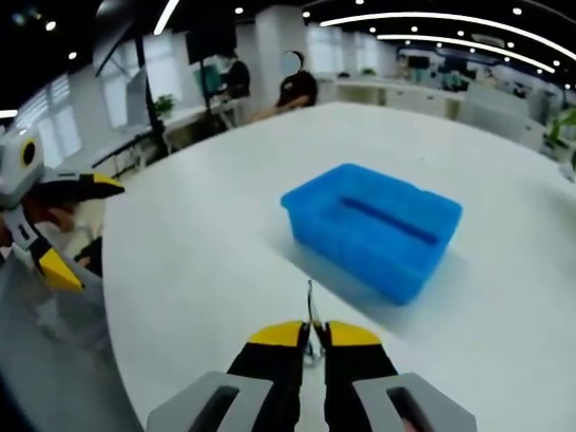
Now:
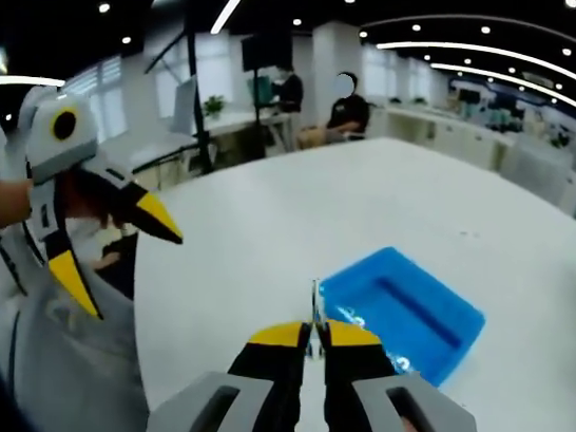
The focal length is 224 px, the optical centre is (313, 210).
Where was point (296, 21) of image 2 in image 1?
[238, 10]
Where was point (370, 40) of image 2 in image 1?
[314, 19]
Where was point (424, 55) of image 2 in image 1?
[369, 28]
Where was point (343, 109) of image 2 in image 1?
[291, 86]
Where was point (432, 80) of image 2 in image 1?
[379, 52]
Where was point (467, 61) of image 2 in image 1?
[414, 29]
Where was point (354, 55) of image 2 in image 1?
[299, 35]
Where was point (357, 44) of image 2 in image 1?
[300, 25]
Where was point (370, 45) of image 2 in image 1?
[314, 24]
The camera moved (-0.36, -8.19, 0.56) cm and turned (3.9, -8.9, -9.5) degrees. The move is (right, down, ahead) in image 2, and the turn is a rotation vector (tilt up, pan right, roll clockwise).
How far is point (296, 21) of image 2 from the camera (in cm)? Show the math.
Match in image 1: (238, 10)
Lens distortion: too large to triangulate
Depth ≈ 289.2 cm
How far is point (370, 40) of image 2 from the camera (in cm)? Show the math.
Match in image 1: (314, 19)
Lens distortion: too large to triangulate
Depth ≈ 352.5 cm
